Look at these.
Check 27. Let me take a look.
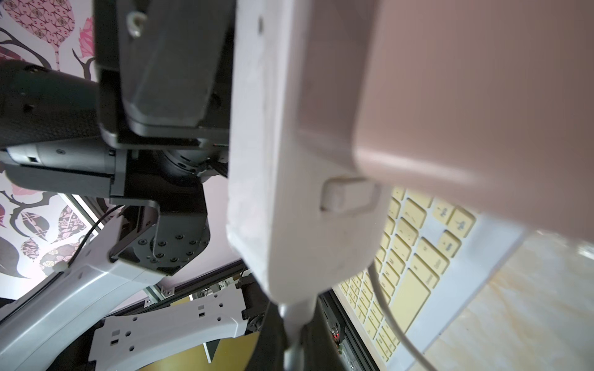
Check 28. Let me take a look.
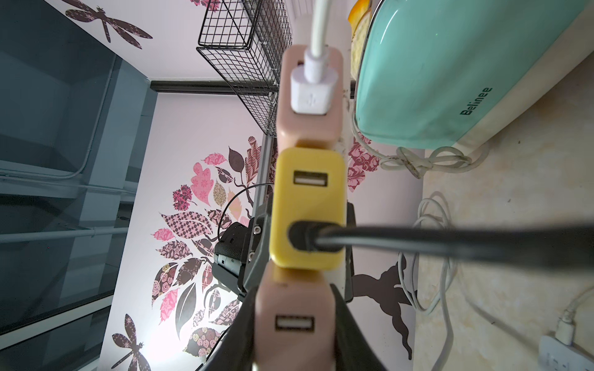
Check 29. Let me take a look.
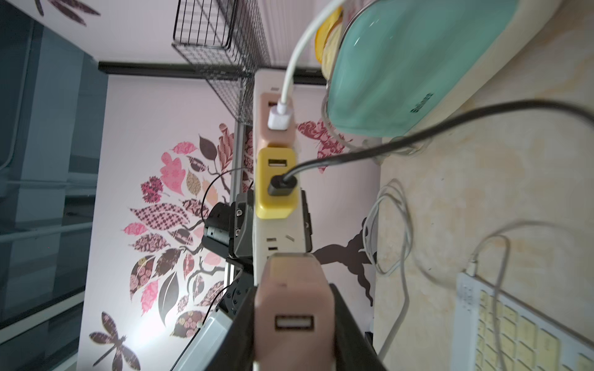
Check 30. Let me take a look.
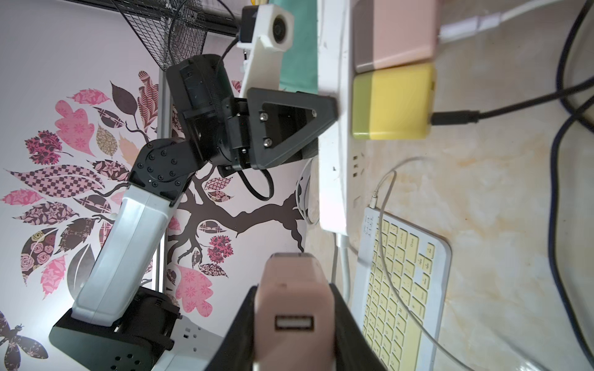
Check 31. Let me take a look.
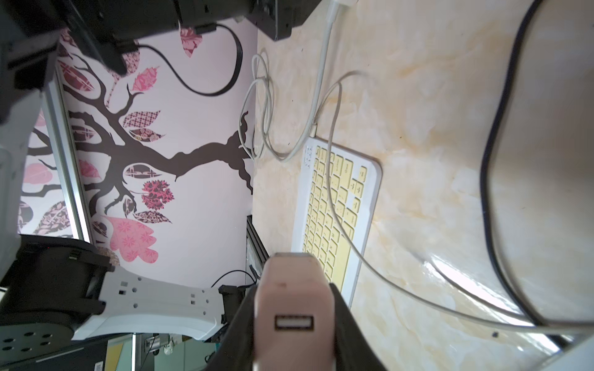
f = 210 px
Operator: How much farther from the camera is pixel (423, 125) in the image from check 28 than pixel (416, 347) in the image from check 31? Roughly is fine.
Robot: 12 cm
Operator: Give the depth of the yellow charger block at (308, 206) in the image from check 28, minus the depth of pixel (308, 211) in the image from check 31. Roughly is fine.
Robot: -25 cm
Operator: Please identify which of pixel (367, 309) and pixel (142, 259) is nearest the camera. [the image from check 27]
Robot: Pixel (142, 259)
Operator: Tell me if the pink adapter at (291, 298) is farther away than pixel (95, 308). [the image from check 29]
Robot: No
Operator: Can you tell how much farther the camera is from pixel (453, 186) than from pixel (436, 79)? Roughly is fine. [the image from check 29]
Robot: Roughly 5 cm
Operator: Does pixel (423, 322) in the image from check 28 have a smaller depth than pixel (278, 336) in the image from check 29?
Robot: No
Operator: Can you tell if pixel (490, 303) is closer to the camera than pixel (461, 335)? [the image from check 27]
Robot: Yes
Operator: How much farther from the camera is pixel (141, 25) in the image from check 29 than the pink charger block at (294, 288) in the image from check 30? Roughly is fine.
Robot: 46 cm
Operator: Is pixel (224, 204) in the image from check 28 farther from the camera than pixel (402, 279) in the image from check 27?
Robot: Yes
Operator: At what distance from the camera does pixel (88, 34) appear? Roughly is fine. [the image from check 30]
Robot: Roughly 55 cm
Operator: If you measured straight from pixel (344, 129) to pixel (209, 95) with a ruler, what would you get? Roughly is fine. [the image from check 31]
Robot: Roughly 47 cm
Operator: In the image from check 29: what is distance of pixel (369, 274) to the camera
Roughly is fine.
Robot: Roughly 66 cm
